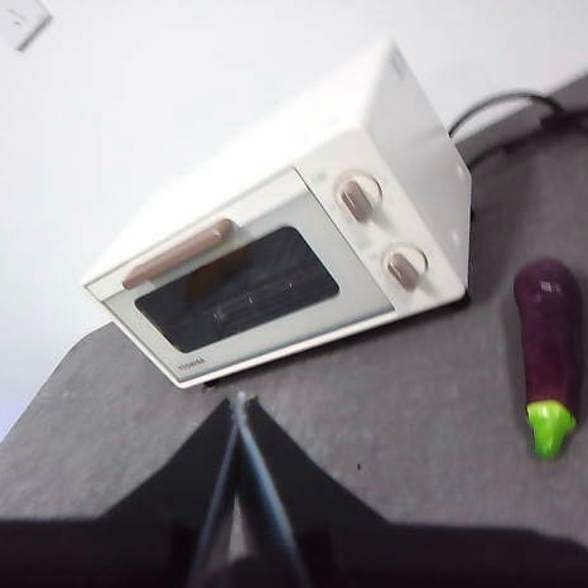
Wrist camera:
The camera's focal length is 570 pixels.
Please work out how wide the eggplant at (549, 347) is. A rough figure will do.

4 cm.

In this picture, how far from the camera is the oven at (297, 241)?
1. 50 cm 2. 30 cm 3. 18 cm 4. 11 cm

1

Range to the eggplant at (549, 347)?
1. 17 cm 2. 8 cm 3. 82 cm 4. 38 cm

4

